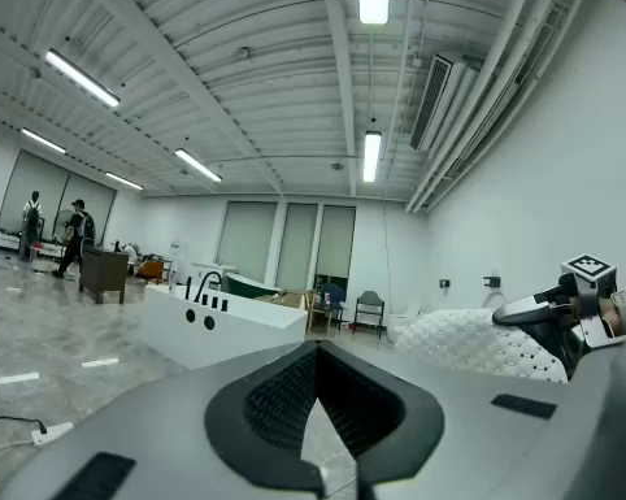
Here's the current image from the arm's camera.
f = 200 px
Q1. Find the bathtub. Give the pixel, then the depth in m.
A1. [224, 326], 1.35 m

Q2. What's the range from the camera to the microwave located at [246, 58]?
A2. I can't see the microwave here.

